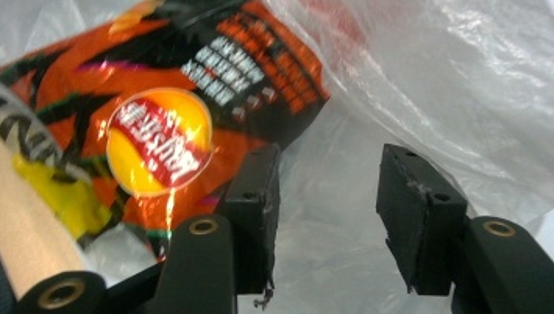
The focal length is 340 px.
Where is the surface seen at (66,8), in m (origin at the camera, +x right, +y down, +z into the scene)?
(-0.174, -0.123, 0.290)

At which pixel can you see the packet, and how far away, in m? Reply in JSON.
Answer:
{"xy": [159, 119], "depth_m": 0.141}

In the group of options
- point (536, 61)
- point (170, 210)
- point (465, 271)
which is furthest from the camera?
point (536, 61)

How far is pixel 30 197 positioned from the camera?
8.64 inches

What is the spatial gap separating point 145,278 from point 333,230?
0.14m

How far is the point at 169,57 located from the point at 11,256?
158 millimetres

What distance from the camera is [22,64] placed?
183 millimetres

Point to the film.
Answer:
(451, 72)

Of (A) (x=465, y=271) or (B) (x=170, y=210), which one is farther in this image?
(B) (x=170, y=210)

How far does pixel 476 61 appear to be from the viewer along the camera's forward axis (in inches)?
9.03

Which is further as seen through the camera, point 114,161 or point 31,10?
point 31,10

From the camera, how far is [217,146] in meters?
0.14

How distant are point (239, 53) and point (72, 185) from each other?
10.2cm

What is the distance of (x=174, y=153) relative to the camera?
13.9 cm

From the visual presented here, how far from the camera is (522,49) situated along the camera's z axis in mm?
235

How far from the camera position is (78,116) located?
0.15 meters

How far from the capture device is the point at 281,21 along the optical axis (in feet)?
0.56

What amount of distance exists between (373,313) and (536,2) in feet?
0.91

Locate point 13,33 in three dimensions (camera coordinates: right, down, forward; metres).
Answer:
(-0.205, -0.096, 0.275)
